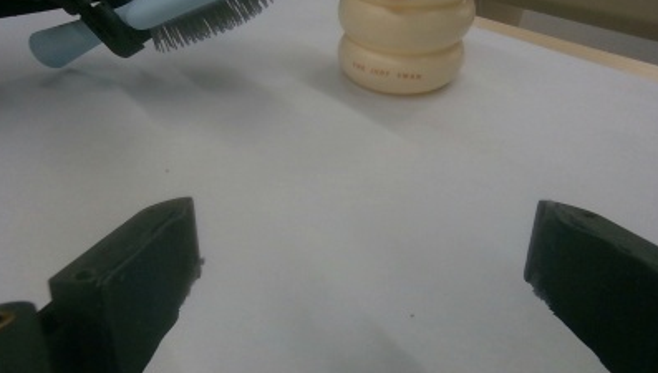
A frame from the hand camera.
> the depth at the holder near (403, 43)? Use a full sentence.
The holder near (403, 43) lies at roughly 25.3cm from the camera.
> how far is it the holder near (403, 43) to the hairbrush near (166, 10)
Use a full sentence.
From the holder near (403, 43) to the hairbrush near (166, 10) it is 16.5cm.
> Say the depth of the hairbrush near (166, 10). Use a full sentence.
The hairbrush near (166, 10) is at a depth of 24.5cm.
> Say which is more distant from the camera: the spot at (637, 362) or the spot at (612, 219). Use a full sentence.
Comparing how far the spot at (637, 362) and the spot at (612, 219) are from the camera, the farther is the spot at (612, 219).
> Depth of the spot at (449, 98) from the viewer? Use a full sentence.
From the lens, the spot at (449, 98) is about 28.3cm away.
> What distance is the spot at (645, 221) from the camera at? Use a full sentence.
The spot at (645, 221) lies at roughly 19.1cm from the camera.
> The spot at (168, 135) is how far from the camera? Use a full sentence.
Along the camera's viewing axis, the spot at (168, 135) is 24.8cm out.
